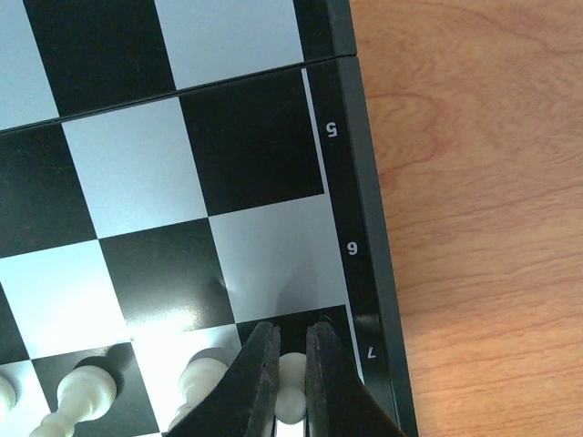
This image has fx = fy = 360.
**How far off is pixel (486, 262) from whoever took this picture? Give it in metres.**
About 0.113 metres

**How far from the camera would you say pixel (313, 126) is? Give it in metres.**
About 0.090 metres

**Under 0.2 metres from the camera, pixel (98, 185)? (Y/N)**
Y

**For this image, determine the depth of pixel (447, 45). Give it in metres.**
About 0.101 metres

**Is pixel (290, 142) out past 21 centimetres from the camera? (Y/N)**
N

